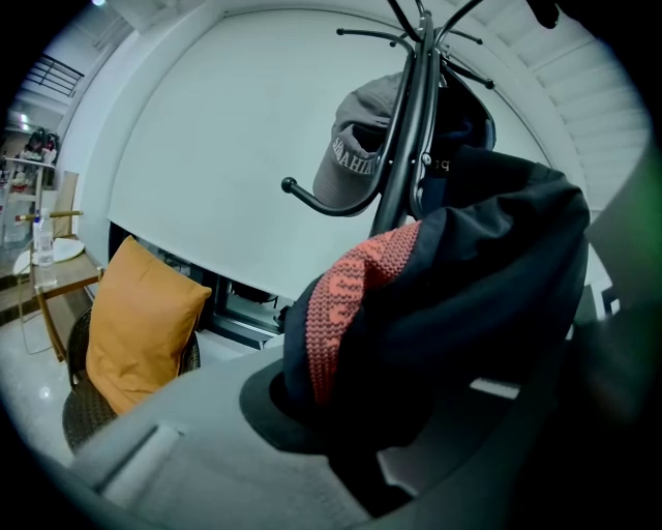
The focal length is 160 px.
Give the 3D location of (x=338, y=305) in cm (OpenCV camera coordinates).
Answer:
(0.3, 1.9, 6.5)

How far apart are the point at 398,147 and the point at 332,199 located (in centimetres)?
13.8

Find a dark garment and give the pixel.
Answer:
(465, 310)

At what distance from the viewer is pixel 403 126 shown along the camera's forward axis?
0.434ft

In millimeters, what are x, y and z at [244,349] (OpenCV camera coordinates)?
(-411, 417, 633)

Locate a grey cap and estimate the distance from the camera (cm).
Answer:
(357,156), 17.3 cm

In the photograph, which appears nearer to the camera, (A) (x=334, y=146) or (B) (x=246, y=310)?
(A) (x=334, y=146)

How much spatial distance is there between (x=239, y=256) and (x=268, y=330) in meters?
0.468

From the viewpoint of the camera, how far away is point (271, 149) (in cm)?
46.3

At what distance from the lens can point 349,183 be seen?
220mm

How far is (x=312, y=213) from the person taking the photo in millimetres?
510

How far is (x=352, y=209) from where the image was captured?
161 mm

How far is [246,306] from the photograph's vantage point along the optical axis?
3.022 ft

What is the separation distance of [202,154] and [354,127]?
0.660 m

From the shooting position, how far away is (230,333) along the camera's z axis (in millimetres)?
649

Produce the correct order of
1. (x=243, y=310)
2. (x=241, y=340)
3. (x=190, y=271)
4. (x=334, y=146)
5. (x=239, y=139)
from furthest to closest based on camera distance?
1. (x=243, y=310)
2. (x=241, y=340)
3. (x=190, y=271)
4. (x=239, y=139)
5. (x=334, y=146)

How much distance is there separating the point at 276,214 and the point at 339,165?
35.5 cm

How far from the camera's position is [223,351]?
57.0cm

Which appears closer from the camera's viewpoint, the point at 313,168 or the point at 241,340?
the point at 313,168
